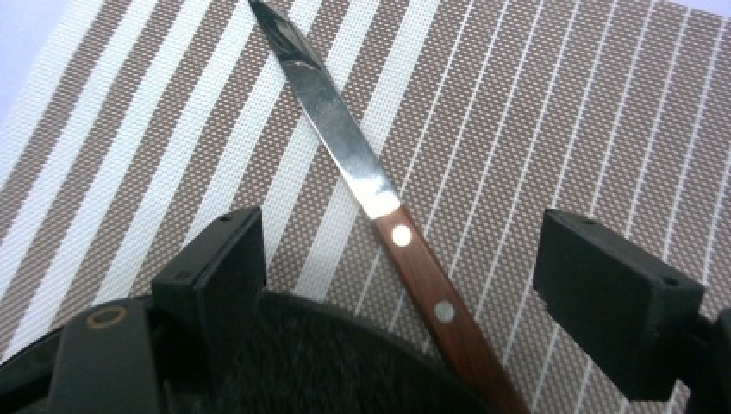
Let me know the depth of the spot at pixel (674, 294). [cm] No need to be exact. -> 6 centimetres, roughly.
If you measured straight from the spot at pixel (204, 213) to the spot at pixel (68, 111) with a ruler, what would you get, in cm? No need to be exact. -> I get 7 centimetres.
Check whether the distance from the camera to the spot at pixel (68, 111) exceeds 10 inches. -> No.
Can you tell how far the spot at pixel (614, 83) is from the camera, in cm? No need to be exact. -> Roughly 14 centimetres.
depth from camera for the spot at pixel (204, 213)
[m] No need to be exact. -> Looks like 0.14 metres.
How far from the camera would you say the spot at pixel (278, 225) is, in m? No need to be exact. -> About 0.14 metres.
